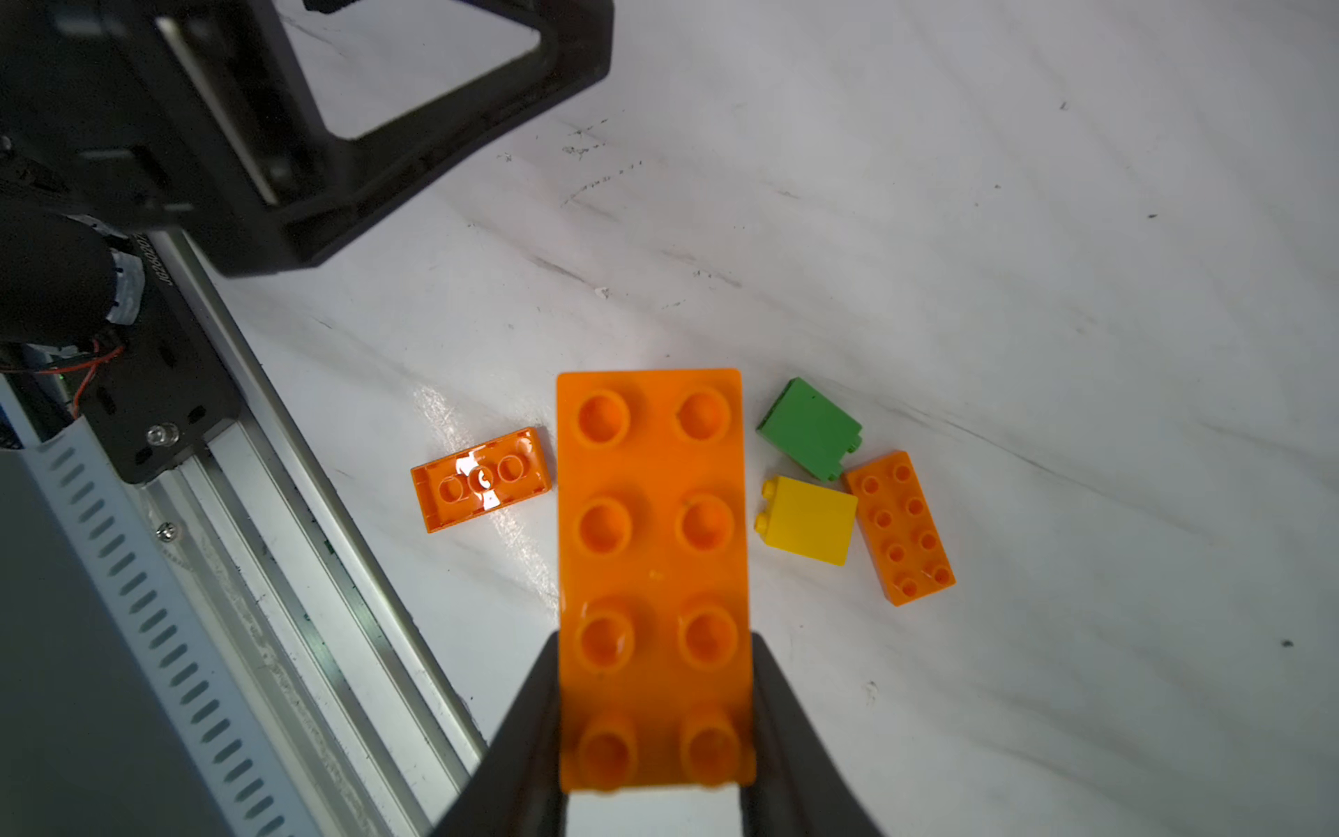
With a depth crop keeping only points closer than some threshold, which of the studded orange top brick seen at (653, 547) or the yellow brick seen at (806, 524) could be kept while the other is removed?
The studded orange top brick.
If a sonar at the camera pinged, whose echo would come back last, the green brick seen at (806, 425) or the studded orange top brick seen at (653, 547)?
The green brick.
